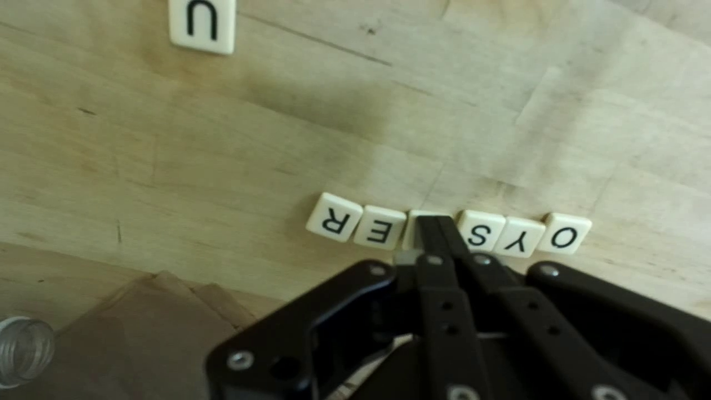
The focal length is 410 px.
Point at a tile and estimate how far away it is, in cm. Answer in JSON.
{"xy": [334, 218], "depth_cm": 16.7}
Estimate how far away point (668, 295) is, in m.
0.207
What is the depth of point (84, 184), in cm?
15.8
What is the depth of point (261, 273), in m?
0.188
